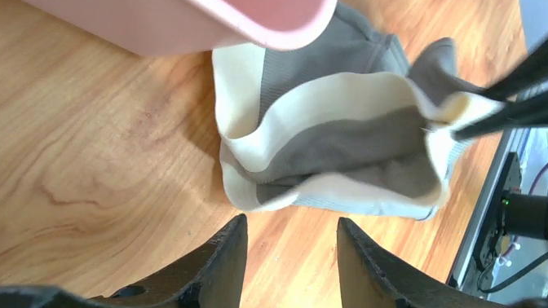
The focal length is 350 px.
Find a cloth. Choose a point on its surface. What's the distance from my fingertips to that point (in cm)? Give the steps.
Where the fingertips would meet: at (291, 223), depth ≈ 14.9 cm
Cloth: at (338, 116), depth ≈ 19.0 cm
Ahead = object depth - fingertip depth = 19.0 - 14.9 = 4.1 cm
Right of the fingertips ≈ 2.4 cm
Down from the fingertips ≈ -5.2 cm
Distance = √(ahead² + right² + down²) = √(4.1² + 2.4² + (-5.2)²) = 7.0 cm
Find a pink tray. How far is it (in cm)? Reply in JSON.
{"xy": [160, 19], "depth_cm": 10.2}
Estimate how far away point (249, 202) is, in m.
0.187
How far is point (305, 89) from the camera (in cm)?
18.6
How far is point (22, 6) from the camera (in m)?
0.123
